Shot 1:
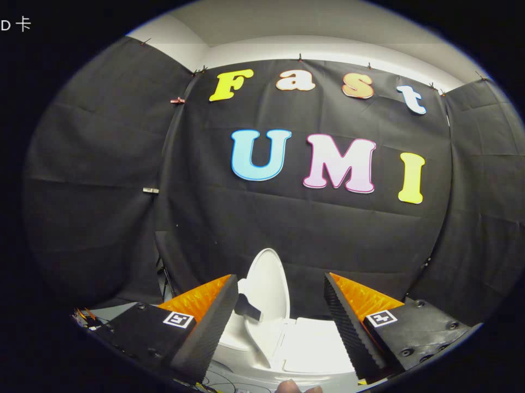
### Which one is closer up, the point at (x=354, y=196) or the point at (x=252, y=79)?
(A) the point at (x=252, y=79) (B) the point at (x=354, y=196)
B

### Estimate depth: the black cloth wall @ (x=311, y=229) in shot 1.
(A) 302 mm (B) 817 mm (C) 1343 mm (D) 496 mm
B

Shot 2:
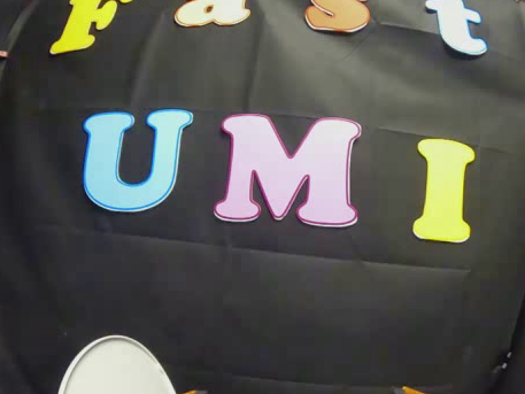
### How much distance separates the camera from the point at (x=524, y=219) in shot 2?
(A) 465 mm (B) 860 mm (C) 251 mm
B

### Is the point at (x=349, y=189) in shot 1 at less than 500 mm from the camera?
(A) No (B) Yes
A

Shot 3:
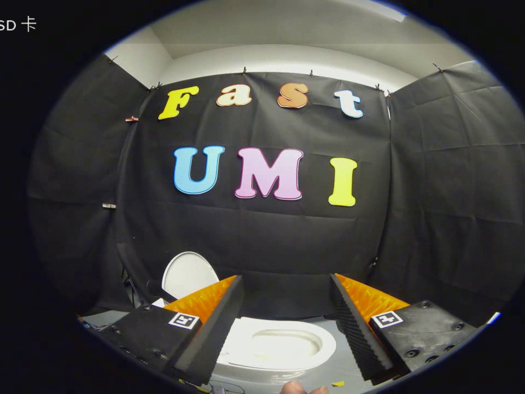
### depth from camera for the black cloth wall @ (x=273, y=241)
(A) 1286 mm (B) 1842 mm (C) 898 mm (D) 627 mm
C

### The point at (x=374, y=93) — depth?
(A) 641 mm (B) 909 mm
B

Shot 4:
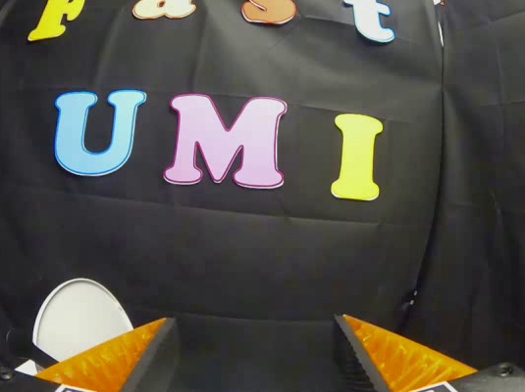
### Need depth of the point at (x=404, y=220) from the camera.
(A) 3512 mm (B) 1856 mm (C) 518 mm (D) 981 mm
D

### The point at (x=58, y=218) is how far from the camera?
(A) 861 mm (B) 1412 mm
A

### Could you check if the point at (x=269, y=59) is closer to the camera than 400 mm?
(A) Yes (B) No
B

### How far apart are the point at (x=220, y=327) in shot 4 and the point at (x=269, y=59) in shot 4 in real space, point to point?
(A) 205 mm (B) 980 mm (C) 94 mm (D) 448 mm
B

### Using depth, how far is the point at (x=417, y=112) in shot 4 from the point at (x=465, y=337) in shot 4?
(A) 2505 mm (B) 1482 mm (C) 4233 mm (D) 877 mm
D

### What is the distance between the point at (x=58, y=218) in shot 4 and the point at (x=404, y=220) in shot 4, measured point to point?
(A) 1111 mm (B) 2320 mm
A

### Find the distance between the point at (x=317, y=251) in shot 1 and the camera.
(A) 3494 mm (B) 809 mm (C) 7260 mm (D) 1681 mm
B

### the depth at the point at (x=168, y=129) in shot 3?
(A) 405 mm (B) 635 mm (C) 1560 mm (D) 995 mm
D

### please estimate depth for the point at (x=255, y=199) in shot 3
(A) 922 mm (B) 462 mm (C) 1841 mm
A

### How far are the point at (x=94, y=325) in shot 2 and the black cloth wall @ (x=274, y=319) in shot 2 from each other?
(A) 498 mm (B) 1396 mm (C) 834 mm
A

